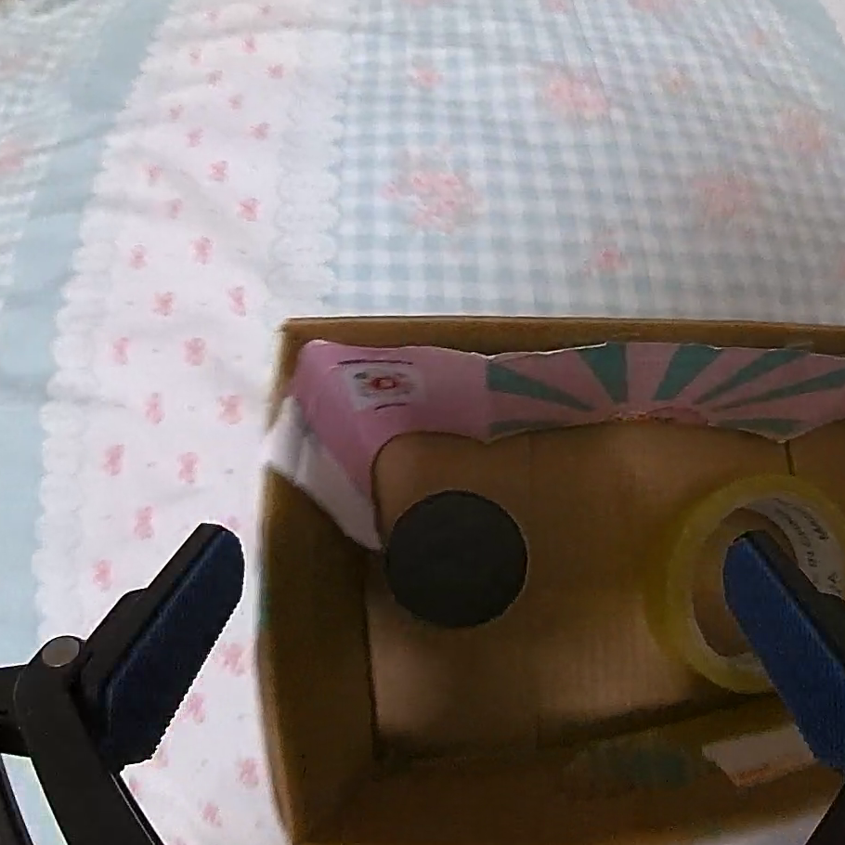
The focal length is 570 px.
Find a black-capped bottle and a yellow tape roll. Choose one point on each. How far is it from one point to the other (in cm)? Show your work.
Black-capped bottle: at (459, 559), depth ≈ 19.7 cm
Yellow tape roll: at (691, 573), depth ≈ 21.5 cm
Gap in the image plane ≈ 9.5 cm
Depth gap = 21.5 - 19.7 = 1.8 cm
Straight-line distance = √(gap in the image plane² + depth gap²) = √(9.5² + 1.8²) = 9.7 cm
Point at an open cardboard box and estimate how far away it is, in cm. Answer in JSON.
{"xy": [424, 815], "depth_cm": 15.4}
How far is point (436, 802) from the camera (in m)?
0.165
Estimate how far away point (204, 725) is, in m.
0.206
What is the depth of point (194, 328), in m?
0.270
